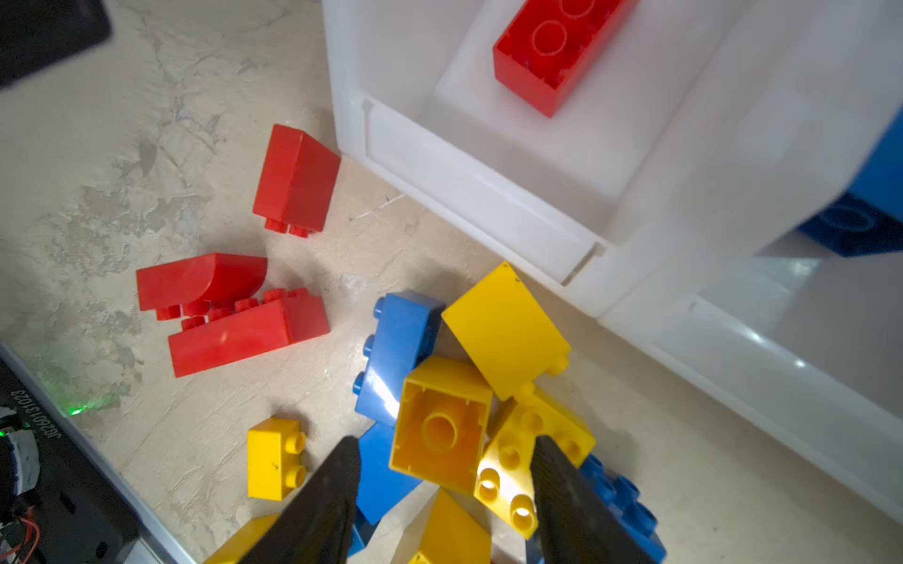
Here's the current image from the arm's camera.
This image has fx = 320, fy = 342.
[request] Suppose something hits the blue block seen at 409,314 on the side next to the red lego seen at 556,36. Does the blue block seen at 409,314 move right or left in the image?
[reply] Left.
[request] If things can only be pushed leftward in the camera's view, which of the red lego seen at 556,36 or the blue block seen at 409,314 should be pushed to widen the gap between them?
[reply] The blue block.
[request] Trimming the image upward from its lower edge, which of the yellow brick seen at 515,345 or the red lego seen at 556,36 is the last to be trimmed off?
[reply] The red lego.
